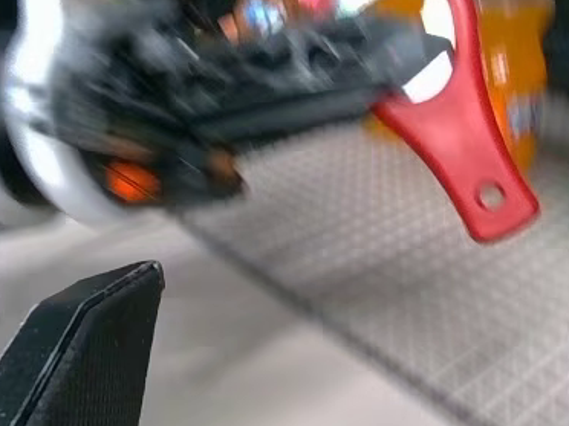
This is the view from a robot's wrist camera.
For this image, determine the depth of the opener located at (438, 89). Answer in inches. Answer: 6.0in
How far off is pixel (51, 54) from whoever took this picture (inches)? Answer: 6.3in
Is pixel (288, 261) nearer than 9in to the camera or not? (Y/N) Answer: N
